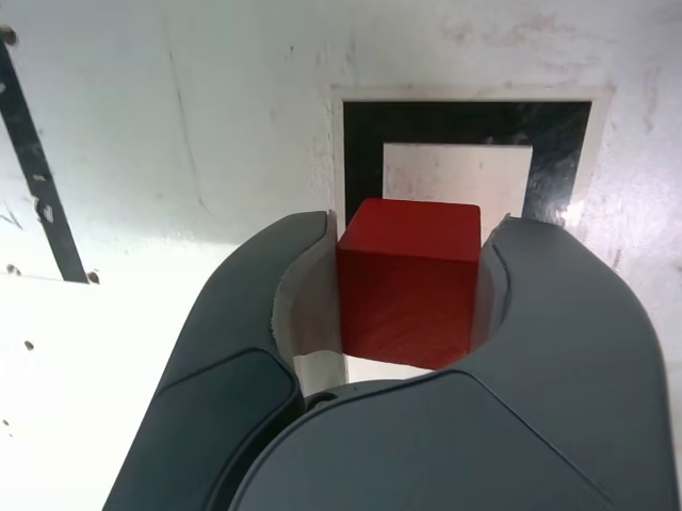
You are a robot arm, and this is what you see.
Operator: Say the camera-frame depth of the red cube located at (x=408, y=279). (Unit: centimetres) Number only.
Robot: 10.9
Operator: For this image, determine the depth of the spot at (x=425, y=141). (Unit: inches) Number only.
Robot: 7.0
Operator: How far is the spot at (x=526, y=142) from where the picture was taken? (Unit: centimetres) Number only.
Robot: 16.9
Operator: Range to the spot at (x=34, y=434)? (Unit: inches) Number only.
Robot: 14.4
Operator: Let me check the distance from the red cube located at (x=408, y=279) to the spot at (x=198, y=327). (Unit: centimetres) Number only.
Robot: 5.4
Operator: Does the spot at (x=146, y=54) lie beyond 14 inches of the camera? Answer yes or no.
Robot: No
